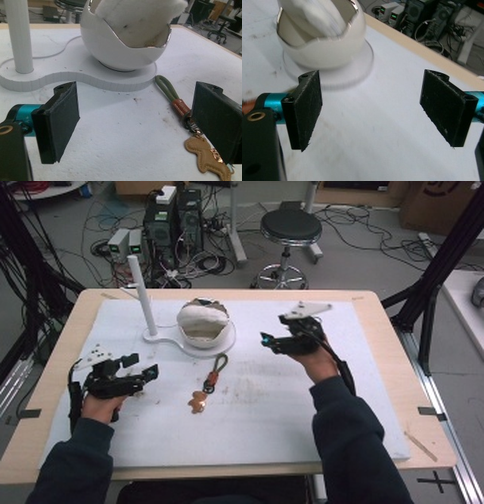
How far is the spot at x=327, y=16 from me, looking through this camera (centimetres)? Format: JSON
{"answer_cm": 18.8}
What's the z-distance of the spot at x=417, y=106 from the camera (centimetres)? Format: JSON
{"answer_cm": 27.0}
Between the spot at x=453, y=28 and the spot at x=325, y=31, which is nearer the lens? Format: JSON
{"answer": "spot at x=325, y=31"}
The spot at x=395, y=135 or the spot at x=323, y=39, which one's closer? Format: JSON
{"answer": "spot at x=323, y=39"}
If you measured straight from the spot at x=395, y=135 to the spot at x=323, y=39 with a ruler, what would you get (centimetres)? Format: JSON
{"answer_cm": 16.1}
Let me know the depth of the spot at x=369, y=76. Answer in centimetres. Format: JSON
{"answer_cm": 29.7}
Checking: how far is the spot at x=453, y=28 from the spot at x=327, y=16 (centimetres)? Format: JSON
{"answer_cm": 187.2}
